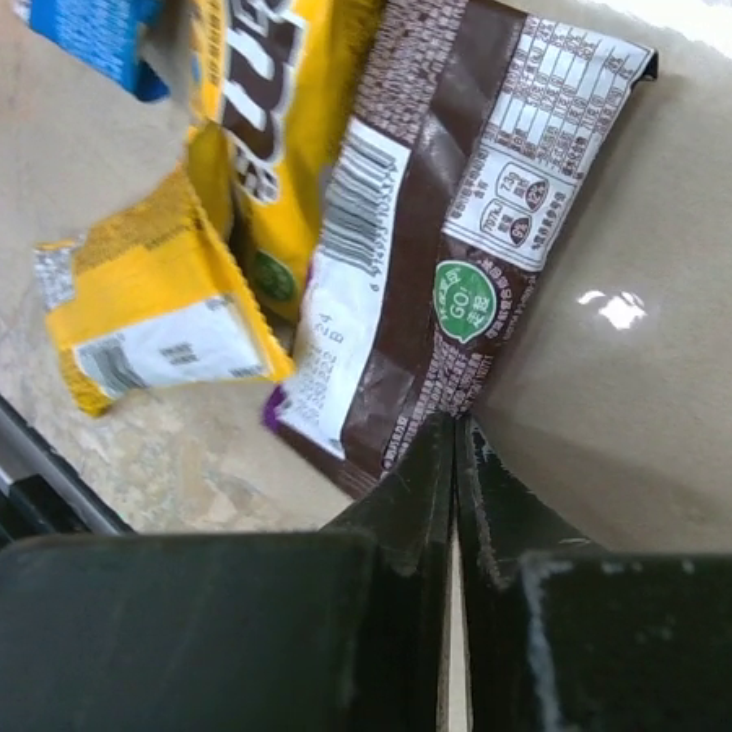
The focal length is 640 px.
<question>Switching this landscape shot to portrait by rotating it 90 degrees to the right, is the small blue packet at [93, 0] above or below the brown-and-purple packet at [490, 104]?
Options: above | below</question>
<answer>above</answer>
<question>If one person said the small blue packet at [93, 0] is left of the brown-and-purple packet at [490, 104] and another said the brown-and-purple packet at [490, 104] is left of the small blue packet at [93, 0], which claim would be wrong, the second claim or the first claim?
Options: the second claim | the first claim</question>
<answer>the second claim</answer>
<question>If a curtain were drawn across the photo starting from the left edge, would the small yellow candy bag at [150, 305] be hidden before the centre is?
Options: no | yes</question>
<answer>yes</answer>
